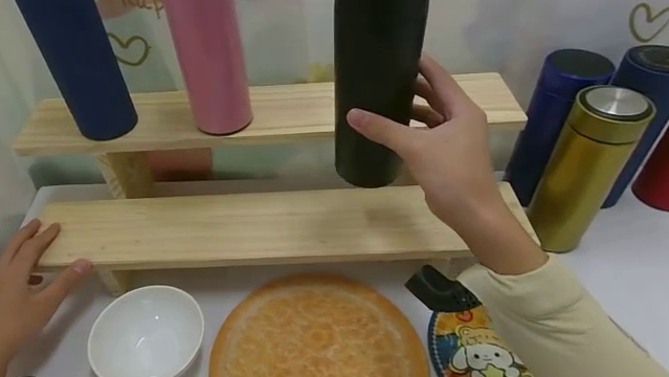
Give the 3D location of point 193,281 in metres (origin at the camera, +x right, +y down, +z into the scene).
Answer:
(-0.167, 0.121, 0.597)

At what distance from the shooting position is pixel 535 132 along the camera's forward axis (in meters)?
0.597

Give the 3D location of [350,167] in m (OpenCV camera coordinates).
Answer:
(0.014, -0.022, 0.473)

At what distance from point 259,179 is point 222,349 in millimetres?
293

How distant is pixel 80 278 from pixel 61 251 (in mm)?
49

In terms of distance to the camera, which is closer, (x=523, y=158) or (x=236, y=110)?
(x=236, y=110)

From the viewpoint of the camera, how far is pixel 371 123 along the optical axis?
1.280 feet

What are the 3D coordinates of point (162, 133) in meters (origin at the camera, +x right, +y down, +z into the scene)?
(-0.186, -0.066, 0.528)

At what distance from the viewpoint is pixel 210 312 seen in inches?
22.33

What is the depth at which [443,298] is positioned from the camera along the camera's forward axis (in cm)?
39.3

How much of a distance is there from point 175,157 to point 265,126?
0.235m

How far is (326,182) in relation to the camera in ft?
2.408

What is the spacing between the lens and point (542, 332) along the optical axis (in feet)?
1.201

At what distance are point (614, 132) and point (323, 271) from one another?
0.333m

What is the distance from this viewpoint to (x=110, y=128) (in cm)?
51.6

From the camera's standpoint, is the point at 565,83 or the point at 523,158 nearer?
the point at 565,83

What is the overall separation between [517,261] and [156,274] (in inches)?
16.11

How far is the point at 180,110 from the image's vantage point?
0.550 m

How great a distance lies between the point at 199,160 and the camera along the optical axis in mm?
707

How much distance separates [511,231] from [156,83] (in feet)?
1.504
